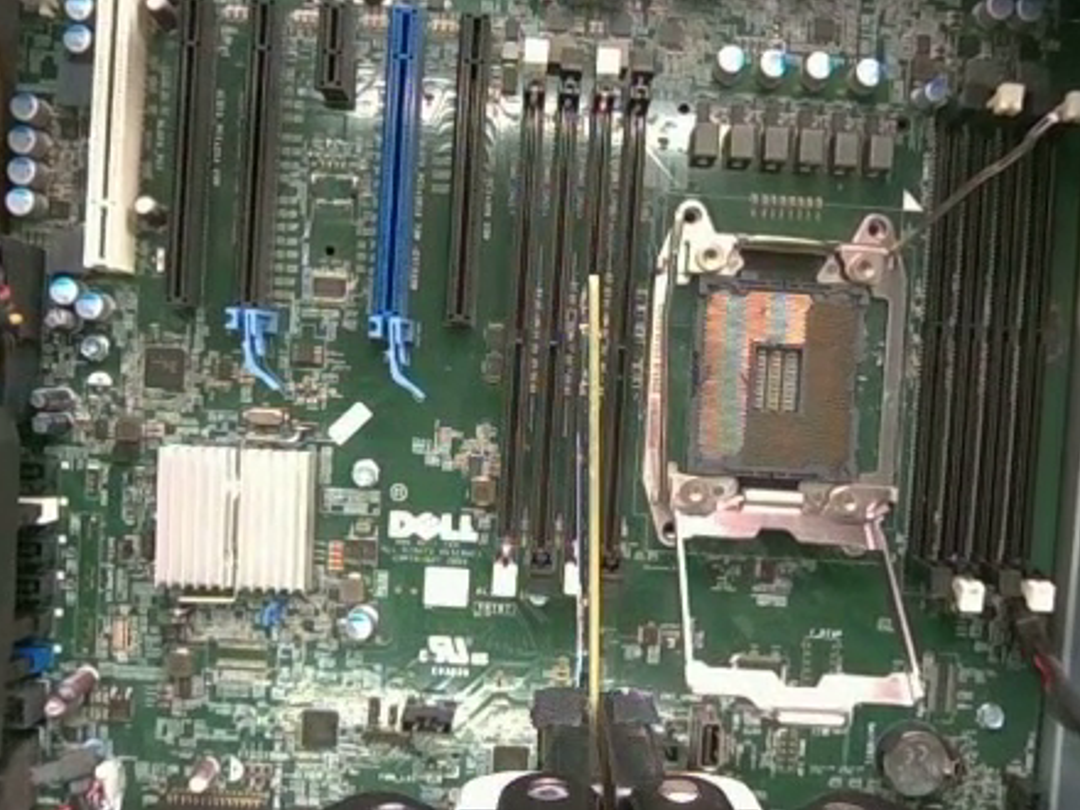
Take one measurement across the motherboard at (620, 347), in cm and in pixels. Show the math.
Actual size ≈ 30.7 cm
Edge pixels: (44, 345), (1060, 350)
Size in the image = √((1060 - 44)² + (350 - 345)²) = 1016 px
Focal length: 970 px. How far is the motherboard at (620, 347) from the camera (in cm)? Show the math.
Depth = focal length × actual size / size in the image = 970 × 30.7 / 1016 = 29.3 cm
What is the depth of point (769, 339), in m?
0.290
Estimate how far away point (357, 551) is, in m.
0.291
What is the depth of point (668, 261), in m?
0.289
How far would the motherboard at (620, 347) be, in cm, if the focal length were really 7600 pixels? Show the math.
Depth = focal length × actual size / size in the image = 7600 × 30.7 / 1016 = 229.6 cm
